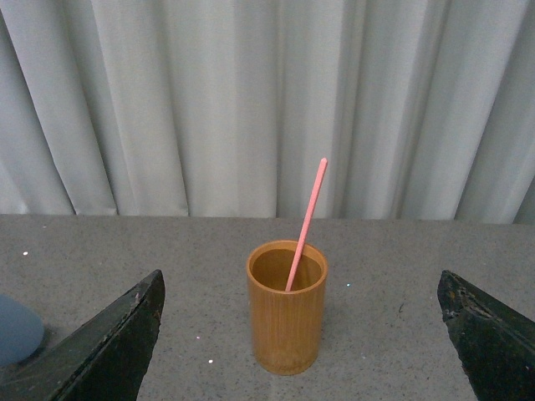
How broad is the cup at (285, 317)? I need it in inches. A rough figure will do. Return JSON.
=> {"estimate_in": 3}
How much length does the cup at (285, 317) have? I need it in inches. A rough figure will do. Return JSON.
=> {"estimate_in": 6}
